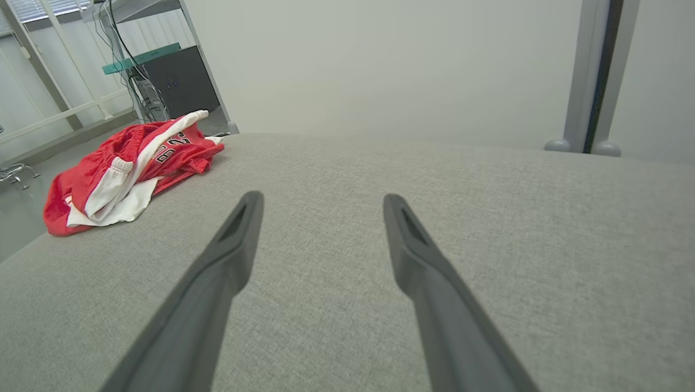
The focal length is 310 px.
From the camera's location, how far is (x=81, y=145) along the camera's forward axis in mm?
2356

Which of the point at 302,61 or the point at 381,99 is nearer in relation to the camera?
the point at 381,99

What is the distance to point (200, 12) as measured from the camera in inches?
33.83

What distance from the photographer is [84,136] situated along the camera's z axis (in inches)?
93.88

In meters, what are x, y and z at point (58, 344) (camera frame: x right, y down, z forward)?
(-0.229, 0.118, 0.222)

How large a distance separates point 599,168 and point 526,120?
32.2 centimetres

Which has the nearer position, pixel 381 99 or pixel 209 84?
pixel 381 99

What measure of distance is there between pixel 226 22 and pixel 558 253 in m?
0.946

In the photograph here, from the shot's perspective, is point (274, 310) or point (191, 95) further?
point (191, 95)

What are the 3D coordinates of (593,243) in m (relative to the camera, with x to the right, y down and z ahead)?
(0.158, 0.030, 0.204)

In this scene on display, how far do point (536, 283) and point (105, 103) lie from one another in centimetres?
332.7

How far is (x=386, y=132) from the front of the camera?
2.435 feet

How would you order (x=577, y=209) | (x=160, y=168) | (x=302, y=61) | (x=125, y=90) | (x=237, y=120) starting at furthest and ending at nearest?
(x=125, y=90)
(x=237, y=120)
(x=302, y=61)
(x=160, y=168)
(x=577, y=209)

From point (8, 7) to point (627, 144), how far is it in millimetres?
3413

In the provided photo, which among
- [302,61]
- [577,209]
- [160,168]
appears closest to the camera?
[577,209]

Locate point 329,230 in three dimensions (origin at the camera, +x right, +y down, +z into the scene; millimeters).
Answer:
(-16, 29, 260)

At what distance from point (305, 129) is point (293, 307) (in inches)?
29.48

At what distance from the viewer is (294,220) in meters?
0.282

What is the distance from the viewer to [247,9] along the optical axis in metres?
0.758

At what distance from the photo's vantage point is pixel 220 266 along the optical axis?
0.074 m

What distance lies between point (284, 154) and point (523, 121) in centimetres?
44.1

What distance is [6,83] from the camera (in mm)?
1985

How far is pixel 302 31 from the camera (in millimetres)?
710
